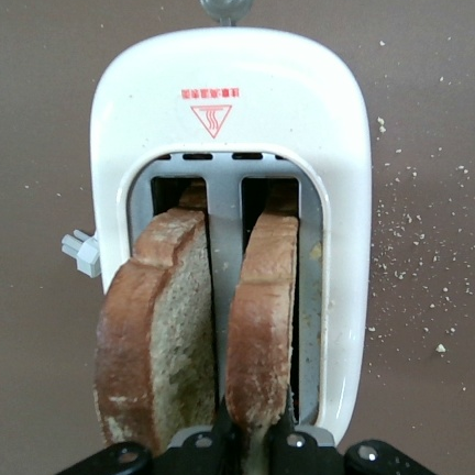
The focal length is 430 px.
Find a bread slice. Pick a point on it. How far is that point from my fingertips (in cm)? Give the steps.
Where the fingertips would meet: pixel (258, 408), depth ≈ 16.4 cm
Bread slice: pixel (257, 372), depth ≈ 13.0 cm
Ahead = object depth − fingertip depth = 13.0 − 16.4 = -3.4 cm
Right of the fingertips ≈ 0.2 cm
Down from the fingertips ≈ -2.4 cm
Distance = √(ahead² + right² + down²) = √((-3.4)² + 0.2² + (-2.4)²) = 4.2 cm
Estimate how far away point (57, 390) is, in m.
0.43
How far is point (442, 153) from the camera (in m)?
0.33
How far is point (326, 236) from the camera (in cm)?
18.7
